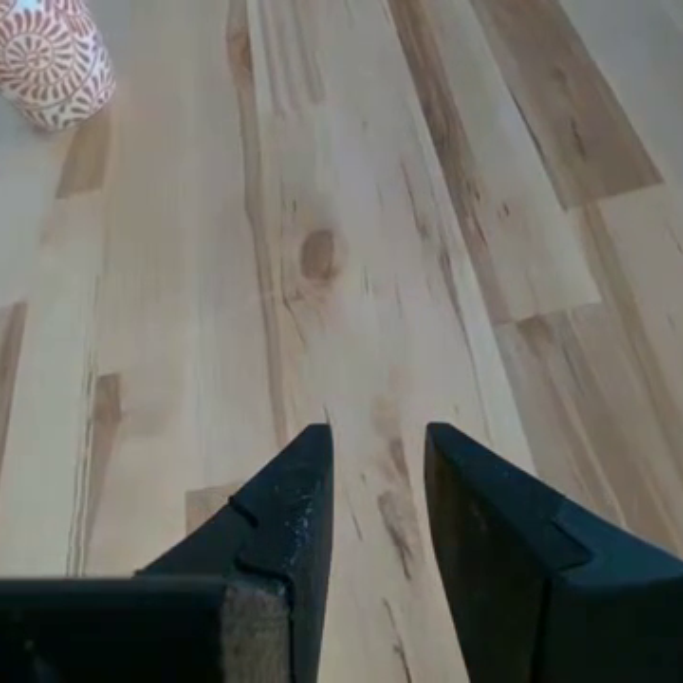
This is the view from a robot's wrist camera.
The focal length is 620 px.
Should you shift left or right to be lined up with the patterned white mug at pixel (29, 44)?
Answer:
left
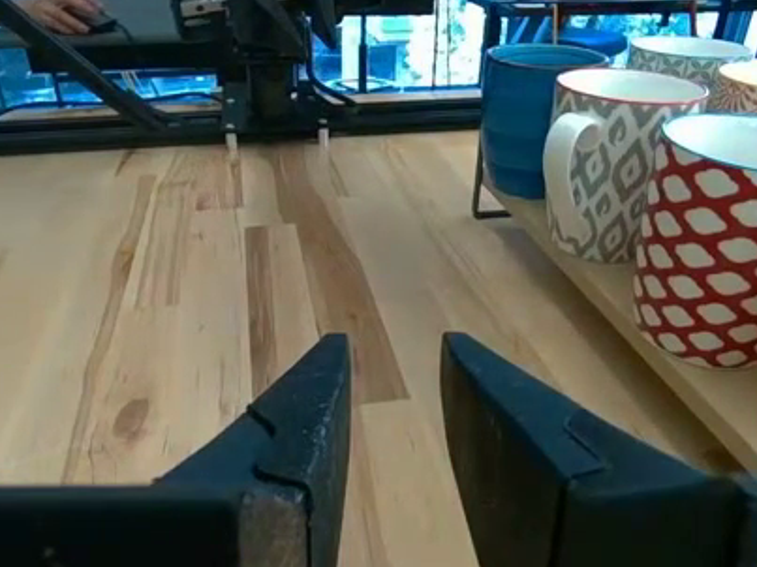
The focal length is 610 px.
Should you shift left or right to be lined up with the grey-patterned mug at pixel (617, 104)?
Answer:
right
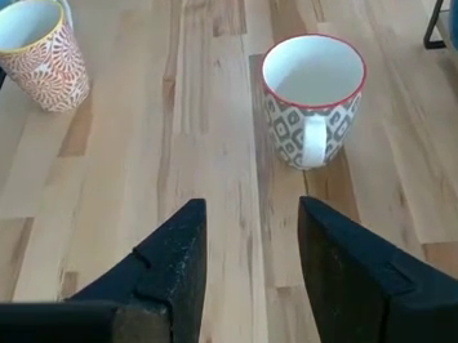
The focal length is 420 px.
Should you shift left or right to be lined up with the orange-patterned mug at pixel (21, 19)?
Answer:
left
